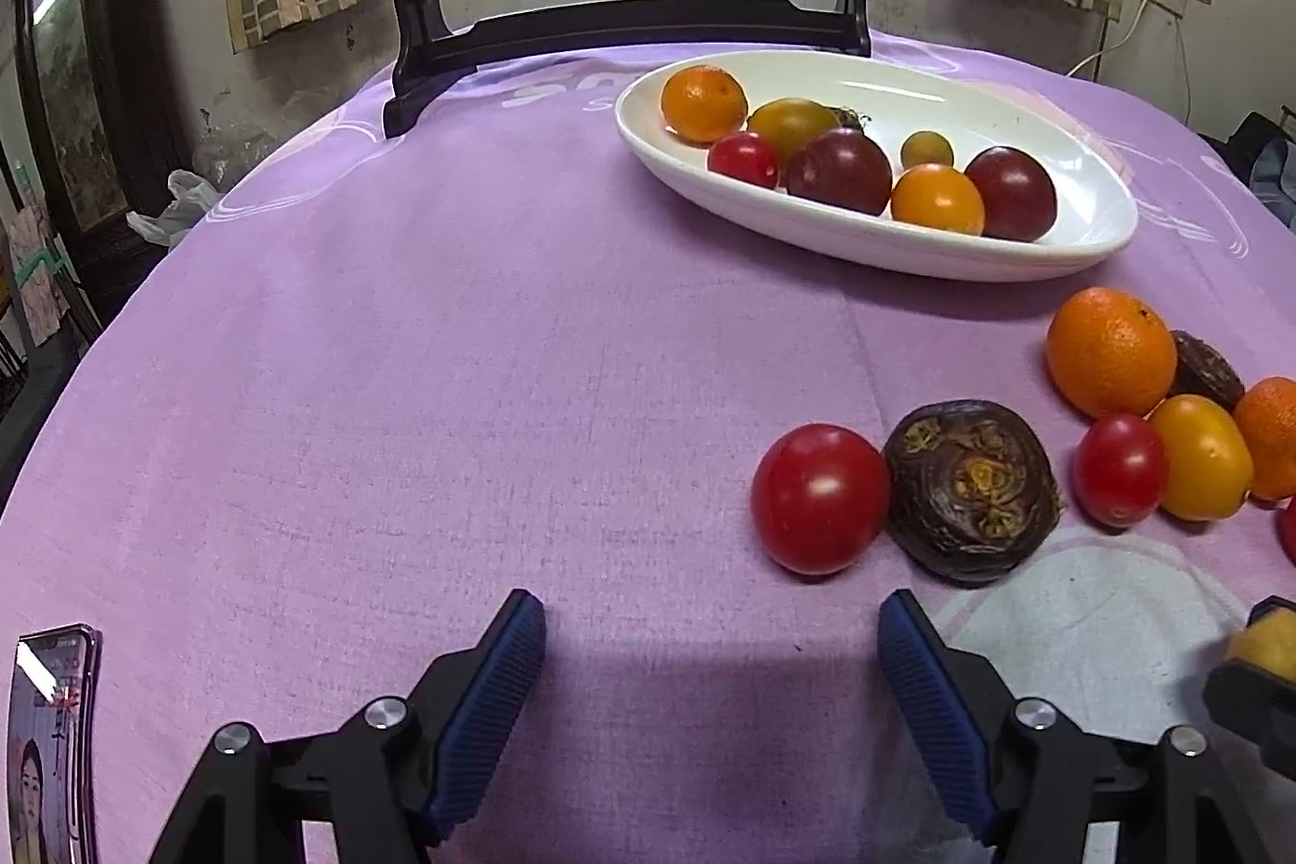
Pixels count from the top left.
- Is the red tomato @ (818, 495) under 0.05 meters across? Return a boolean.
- true
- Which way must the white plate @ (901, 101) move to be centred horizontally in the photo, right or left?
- left
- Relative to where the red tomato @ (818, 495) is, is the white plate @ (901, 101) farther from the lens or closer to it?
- farther
